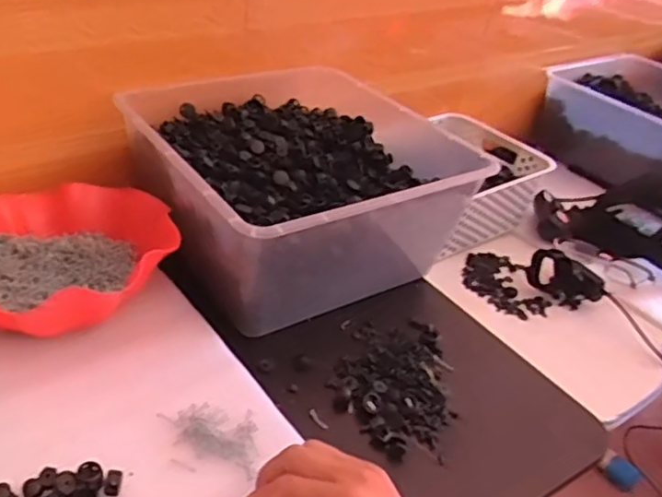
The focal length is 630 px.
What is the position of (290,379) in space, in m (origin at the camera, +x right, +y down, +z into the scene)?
(-0.036, 0.115, 0.554)

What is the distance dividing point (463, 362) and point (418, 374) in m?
0.059

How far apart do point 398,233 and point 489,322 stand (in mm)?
313

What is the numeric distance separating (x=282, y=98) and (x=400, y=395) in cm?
41.7

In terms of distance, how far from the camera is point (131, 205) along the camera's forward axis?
63.8 centimetres

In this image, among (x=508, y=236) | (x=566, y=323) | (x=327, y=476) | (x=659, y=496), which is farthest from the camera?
(x=659, y=496)

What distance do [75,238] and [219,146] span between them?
18.8 centimetres

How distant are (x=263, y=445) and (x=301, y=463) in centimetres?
7.5

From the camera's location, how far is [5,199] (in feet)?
2.052

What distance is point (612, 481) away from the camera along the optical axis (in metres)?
1.583

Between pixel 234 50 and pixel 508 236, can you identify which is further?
pixel 508 236

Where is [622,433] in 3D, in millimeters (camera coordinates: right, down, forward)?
(661, 423, 1546)

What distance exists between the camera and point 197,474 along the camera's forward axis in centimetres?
44.9

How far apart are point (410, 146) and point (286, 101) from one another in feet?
0.560

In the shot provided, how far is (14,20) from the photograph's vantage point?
1.894ft

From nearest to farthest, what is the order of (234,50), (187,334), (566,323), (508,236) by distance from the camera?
1. (187,334)
2. (234,50)
3. (566,323)
4. (508,236)

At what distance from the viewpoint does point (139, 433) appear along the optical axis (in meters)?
0.463

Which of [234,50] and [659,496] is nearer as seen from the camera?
[234,50]

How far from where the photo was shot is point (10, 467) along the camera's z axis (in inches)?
16.48

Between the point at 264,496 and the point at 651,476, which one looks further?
the point at 651,476

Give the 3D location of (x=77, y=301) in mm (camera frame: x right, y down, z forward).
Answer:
(-210, 45, 503)

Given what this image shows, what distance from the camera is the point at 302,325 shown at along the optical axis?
2.023ft

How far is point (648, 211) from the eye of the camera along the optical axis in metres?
1.163
